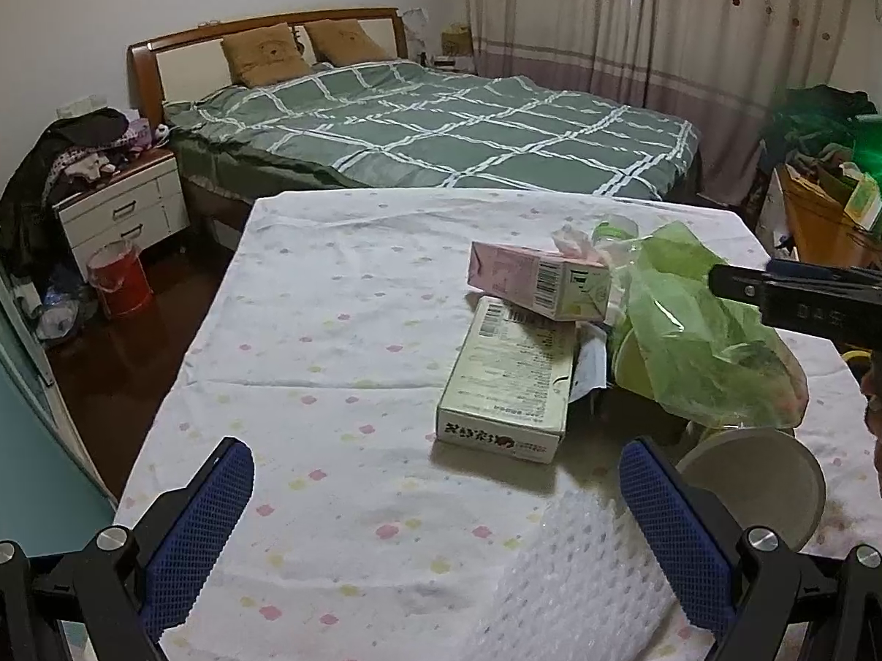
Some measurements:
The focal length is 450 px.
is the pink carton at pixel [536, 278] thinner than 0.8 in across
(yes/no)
no
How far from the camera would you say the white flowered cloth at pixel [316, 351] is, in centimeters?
roughly 33.0 cm
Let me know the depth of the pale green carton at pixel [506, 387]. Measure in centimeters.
roughly 26.2 cm
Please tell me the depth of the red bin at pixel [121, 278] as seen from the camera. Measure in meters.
roughly 1.413 m
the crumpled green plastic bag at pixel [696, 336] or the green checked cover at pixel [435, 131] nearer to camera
the crumpled green plastic bag
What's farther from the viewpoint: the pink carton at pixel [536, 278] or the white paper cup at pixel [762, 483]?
the pink carton
